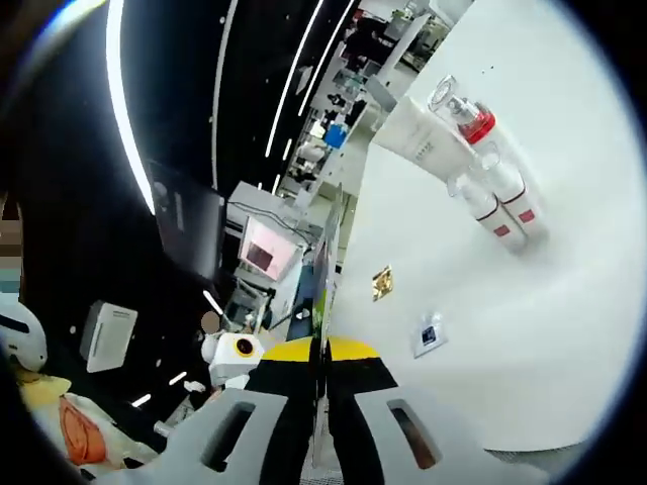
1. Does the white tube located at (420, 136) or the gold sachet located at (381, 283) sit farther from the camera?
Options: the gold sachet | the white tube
the gold sachet
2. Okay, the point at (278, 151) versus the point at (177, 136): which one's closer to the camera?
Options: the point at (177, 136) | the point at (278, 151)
the point at (177, 136)
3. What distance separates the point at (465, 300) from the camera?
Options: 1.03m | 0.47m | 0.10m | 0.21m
0.21m
